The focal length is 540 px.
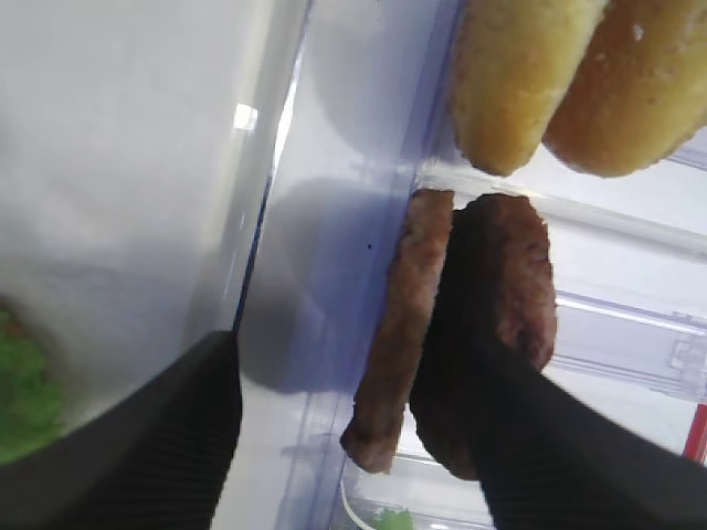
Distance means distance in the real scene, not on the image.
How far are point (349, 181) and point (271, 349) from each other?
0.256ft

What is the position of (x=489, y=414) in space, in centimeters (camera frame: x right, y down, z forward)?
(2.5, 3.1, 10.2)

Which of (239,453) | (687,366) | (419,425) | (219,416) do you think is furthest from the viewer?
(687,366)

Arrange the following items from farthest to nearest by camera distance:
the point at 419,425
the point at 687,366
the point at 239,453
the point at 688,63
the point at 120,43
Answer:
the point at 687,366 → the point at 239,453 → the point at 120,43 → the point at 419,425 → the point at 688,63

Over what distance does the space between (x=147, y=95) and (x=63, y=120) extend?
32 millimetres

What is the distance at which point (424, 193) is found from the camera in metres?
0.159

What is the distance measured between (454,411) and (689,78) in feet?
0.359

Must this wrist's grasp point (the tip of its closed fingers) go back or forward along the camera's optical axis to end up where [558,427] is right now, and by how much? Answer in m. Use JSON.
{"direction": "back", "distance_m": 0.044}

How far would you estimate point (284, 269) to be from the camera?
224 mm

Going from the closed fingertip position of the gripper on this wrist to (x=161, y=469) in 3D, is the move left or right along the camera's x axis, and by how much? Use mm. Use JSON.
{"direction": "left", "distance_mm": 27}

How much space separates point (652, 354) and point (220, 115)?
0.716 ft

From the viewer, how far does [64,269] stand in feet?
0.690

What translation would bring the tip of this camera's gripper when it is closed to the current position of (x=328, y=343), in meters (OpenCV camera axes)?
(-0.011, 0.016, 0.108)

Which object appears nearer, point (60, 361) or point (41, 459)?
point (41, 459)

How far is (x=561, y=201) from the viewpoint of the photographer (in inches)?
9.27

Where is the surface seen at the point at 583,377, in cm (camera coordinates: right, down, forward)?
(10.4, 5.9, 24.8)

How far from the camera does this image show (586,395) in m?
0.249

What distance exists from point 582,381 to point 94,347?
21.1 cm

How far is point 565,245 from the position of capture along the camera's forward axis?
238 millimetres

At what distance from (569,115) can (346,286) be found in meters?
0.109

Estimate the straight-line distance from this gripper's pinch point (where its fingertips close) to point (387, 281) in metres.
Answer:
0.032

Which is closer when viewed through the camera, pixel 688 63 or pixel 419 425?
pixel 688 63

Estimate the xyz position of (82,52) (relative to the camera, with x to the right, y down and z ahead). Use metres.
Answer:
(-0.101, -0.072, 0.201)

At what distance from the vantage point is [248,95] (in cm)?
21.1

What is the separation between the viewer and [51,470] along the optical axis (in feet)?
0.213

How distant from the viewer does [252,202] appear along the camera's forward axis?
21.8 cm
